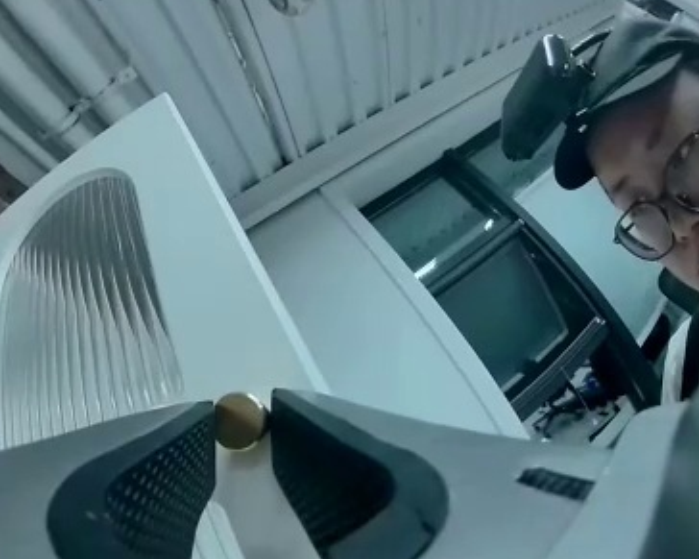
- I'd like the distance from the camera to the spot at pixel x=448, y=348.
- 1.369 m
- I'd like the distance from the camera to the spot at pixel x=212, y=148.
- 1.310 m
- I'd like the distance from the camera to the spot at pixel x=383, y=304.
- 1.468 m
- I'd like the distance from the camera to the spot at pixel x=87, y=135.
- 0.576 m
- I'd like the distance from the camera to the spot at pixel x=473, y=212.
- 2.132 m
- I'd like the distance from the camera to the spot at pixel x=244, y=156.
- 1.487 m
